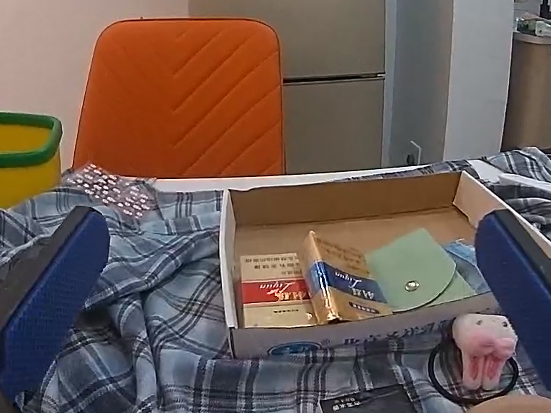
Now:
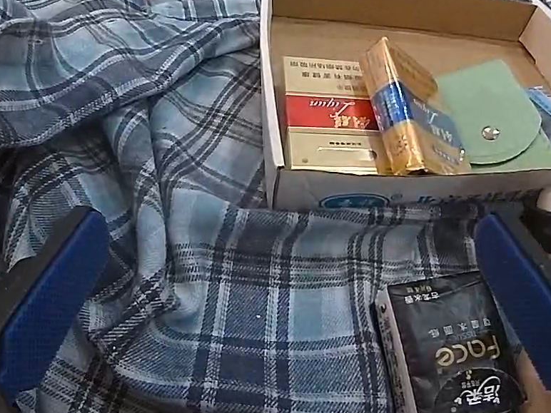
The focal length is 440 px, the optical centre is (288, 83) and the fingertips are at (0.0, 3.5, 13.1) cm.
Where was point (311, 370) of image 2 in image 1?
out of view
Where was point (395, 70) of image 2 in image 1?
[319, 255]
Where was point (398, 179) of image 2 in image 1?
[323, 328]
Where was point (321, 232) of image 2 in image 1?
[272, 373]
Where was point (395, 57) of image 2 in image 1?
[321, 245]
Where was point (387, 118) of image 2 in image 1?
[314, 289]
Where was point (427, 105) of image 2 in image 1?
[351, 275]
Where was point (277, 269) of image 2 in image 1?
[242, 401]
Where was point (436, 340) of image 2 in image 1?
out of view
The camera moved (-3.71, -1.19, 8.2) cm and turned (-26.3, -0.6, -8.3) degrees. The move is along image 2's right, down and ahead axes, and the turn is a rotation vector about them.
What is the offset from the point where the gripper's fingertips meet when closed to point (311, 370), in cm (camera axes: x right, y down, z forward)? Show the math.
In image 1: out of view, so can't triangulate
Estimated depth ≈ 13.5 cm
Right of the camera ≈ 0.9 cm
Down from the camera ≈ 10.4 cm
From the fingertips = (right, down, depth) − fingertips = (0.9, 10.4, 13.5) − (0.0, 3.5, 13.1) = (0.9, 6.9, 0.4) cm
Between the fingers? no
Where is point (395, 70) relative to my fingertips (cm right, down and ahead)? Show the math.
In image 1: (319, 255)
Lens distortion: small
Without the rotation = (319, 255) rotated by (26.3, 0.6, 8.3) degrees = (312, 48)
Shift in x = 312 − 395 = -83 px
Pixels from centre = 312 − 288 = 24 px
Depth = (focal length × move right − pixels from centre × move ahead) / shift = (440 × (-3.71) − 24 × 8.2) / (-83) = (-1632.4 − 196.8) / (-83) = -1829.2 / (-83) = 22.0 cm
Right of the camera ≈ 5.5 cm
Down from the camera ≈ -0.7 cm
From the fingertips = (right, down, depth) − fingertips = (5.5, -0.7, 22.0) − (0.0, 3.5, 13.1) = (5.5, -4.2, 8.9) cm
Between the fingers? no
